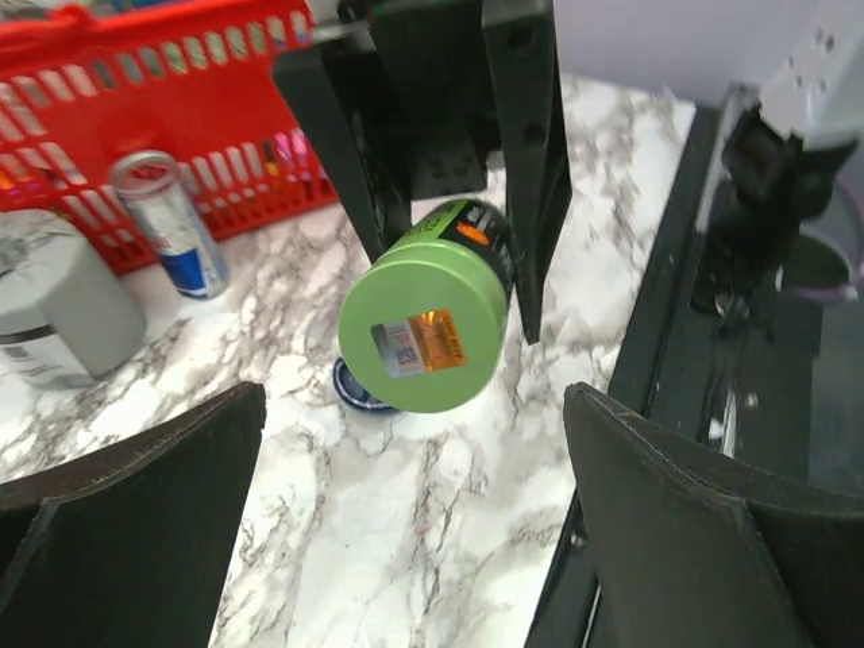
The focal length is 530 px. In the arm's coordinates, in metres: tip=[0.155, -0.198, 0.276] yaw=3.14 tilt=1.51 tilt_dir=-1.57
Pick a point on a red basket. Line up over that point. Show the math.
Red basket: pixel (169, 77)
Where the gripper would land: (439, 586)
Offset right in the image: about -0.194 m
Offset up in the image: about 0.314 m
Image right, in the arm's axes = (cos(yaw), sin(yaw)) = (cos(3.14), sin(3.14)) = (-1.000, 0.002)
Image up, in the arm's axes = (-sin(yaw), cos(yaw)) = (-0.002, -1.000)
Move = offset right * image right + offset up * image up = -0.194 * (-1.000, 0.002) + 0.314 * (-0.002, -1.000) = (0.193, -0.314) m
Target = tip + move = (0.155, -0.198) + (0.193, -0.314) = (0.348, -0.512) m
Length of the move = sqrt(0.193^2 + (-0.314)^2) = 0.369 m
Already lined up (within 0.02 m)? 0.369 >= 0.02, so no
